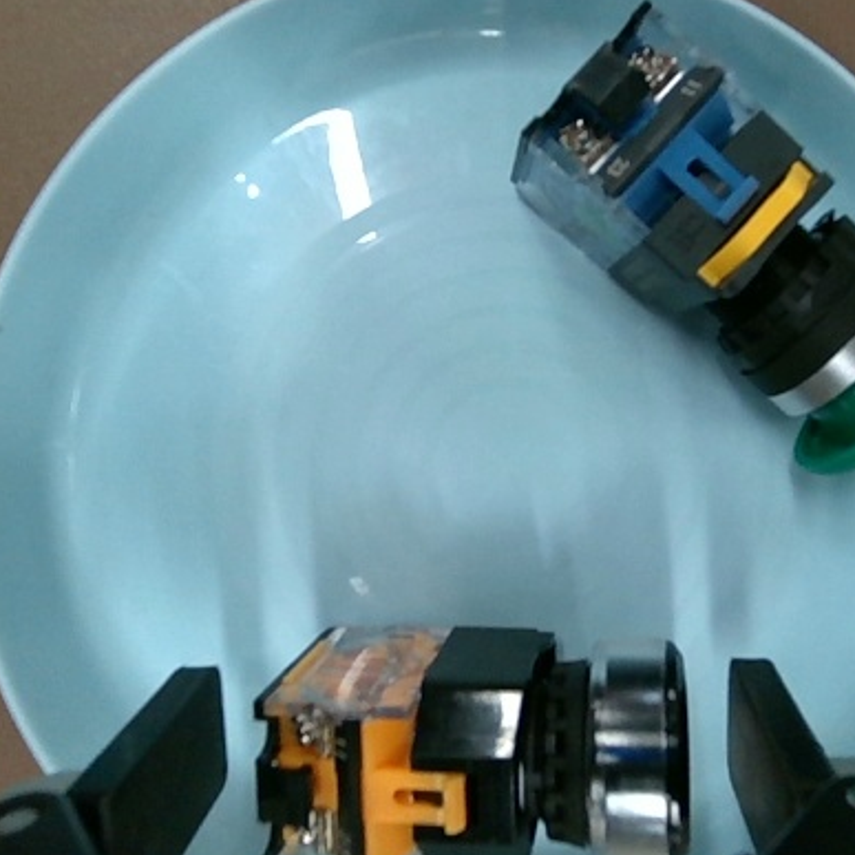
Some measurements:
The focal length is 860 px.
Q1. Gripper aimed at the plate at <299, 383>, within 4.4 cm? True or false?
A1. False.

